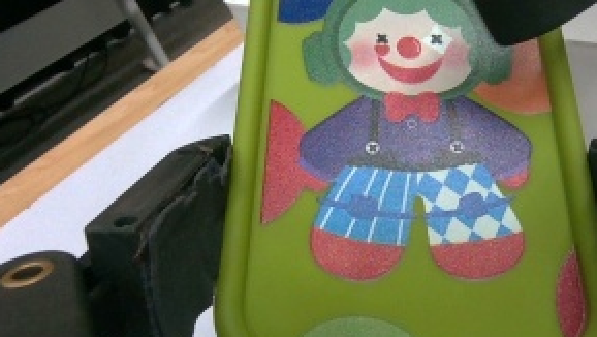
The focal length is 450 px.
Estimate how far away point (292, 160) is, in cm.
8.8
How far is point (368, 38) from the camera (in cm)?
9.9
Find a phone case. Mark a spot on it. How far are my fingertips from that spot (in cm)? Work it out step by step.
Where the fingertips would meet: pixel (404, 179), depth ~ 11.4 cm
Phone case: pixel (416, 280), depth ~ 8.1 cm
Forward = object depth - fingertip depth = 8.1 - 11.4 = -3.3 cm
Right of the fingertips ~ -0.1 cm
Down from the fingertips ~ 1.6 cm
Distance = sqrt(forward**2 + right**2 + down**2) = sqrt((-3.3)**2 + (-0.1)**2 + 1.6**2) = 3.7 cm
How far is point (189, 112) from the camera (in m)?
0.399
